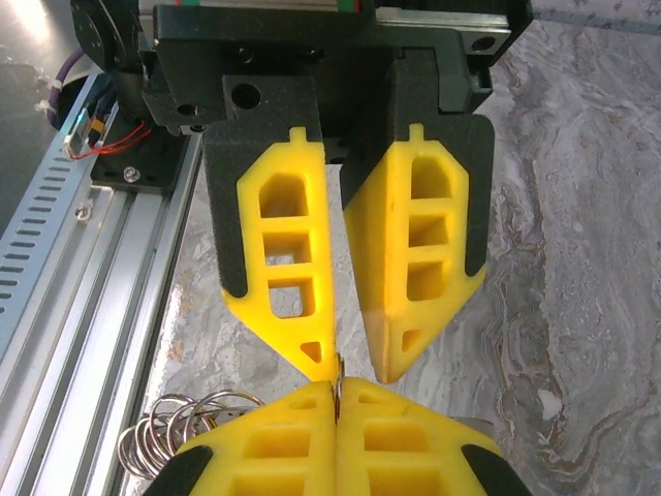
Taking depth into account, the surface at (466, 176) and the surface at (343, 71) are 40 millimeters apart.
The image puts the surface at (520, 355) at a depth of 315 millimeters.
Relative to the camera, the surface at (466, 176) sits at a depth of 99 millimeters.
